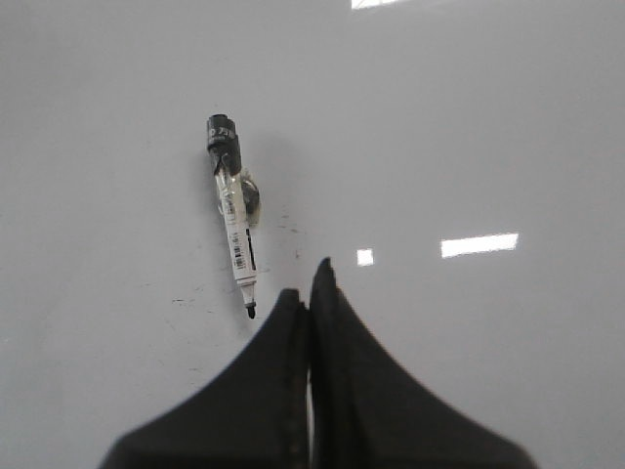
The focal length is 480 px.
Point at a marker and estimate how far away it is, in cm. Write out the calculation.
Position in the image: (225, 151)
Endpoints: (218, 114), (249, 316)
Size in pixels = √((249 - 218)² + (316 - 114)²) = 204 px
True size ≈ 13.7 cm
Depth = focal length · true size / size in pixels = 480 · 13.7 / 204 = 32.2 cm
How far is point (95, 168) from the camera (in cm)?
34.8
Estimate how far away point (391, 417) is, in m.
0.06
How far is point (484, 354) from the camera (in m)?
0.32
